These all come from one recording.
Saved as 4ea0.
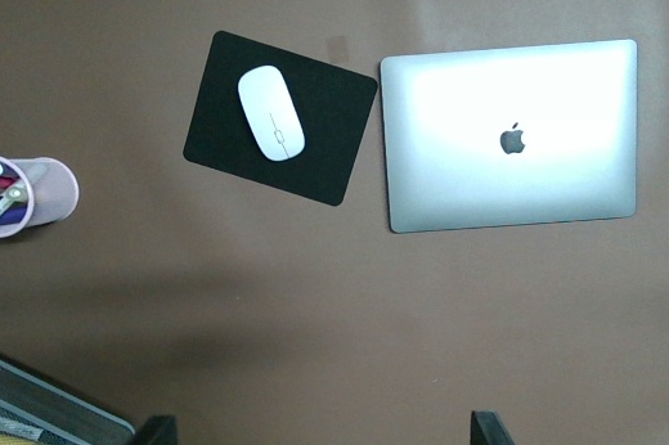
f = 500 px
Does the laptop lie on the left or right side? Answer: right
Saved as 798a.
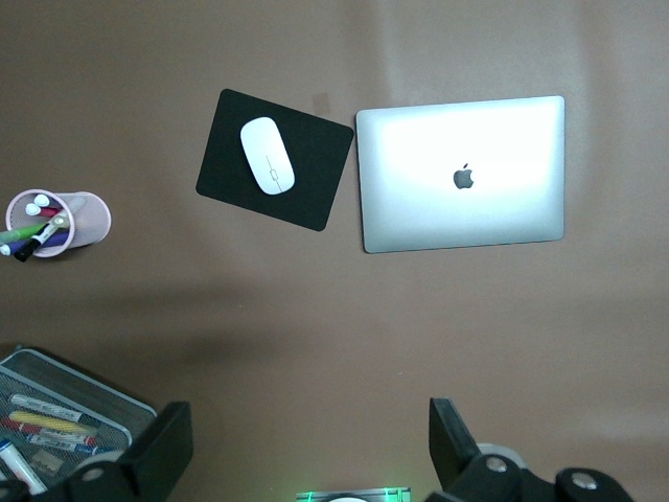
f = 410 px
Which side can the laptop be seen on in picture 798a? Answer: right
